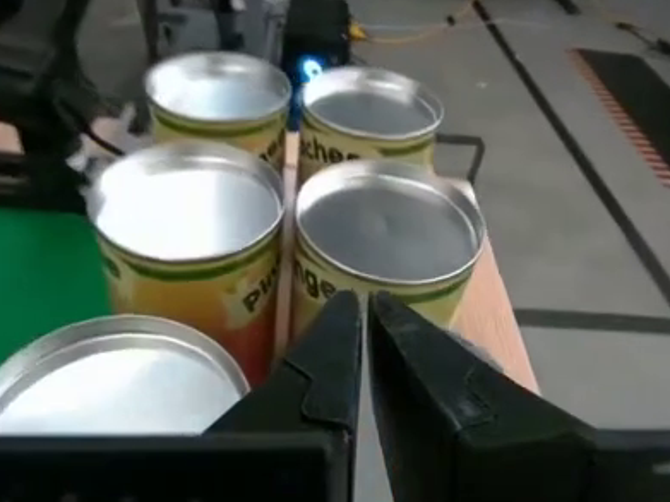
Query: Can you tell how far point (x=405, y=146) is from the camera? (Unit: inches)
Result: Somewhere near 9.5in.
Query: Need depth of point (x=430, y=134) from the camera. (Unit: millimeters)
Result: 249mm or so.
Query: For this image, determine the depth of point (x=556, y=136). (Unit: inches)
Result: Around 102.4in.
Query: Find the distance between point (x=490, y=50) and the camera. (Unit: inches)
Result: The camera is 132.4in from point (x=490, y=50).
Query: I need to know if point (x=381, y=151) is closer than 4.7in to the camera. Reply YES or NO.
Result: NO
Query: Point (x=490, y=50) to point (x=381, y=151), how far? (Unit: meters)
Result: 3.468m or so.
